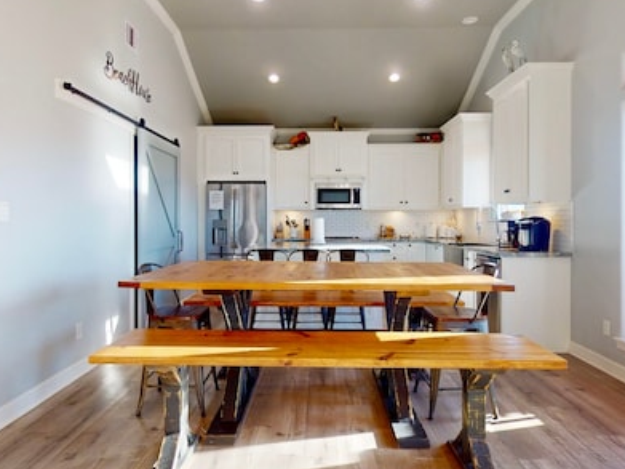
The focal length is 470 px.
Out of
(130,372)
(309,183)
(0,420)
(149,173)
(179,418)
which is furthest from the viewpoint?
(309,183)

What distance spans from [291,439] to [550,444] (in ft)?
4.29

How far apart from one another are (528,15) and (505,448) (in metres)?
4.23

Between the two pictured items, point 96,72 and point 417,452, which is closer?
point 417,452

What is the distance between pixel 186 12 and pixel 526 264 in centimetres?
440

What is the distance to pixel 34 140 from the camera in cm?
287

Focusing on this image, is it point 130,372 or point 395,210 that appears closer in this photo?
point 130,372

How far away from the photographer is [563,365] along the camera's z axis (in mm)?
1910

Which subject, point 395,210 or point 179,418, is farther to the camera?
point 395,210

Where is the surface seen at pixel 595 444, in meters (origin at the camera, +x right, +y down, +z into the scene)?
(1.42, 1.05, 2.41)

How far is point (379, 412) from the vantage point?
281 cm

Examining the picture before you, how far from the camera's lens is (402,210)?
7.26 meters

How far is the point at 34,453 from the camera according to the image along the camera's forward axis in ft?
7.55

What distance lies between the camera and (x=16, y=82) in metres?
2.69

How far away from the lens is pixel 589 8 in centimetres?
372

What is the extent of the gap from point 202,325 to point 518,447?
2.07 metres

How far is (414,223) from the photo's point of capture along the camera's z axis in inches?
291

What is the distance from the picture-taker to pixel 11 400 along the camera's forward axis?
2.69 meters

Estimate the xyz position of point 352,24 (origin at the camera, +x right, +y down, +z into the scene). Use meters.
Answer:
(0.47, -2.48, 5.49)

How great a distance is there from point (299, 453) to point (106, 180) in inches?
108

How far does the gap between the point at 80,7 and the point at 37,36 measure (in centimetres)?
68

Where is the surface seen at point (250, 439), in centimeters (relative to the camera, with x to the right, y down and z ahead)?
(-32, 106, 247)

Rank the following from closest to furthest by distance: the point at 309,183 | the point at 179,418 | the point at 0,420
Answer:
the point at 179,418, the point at 0,420, the point at 309,183
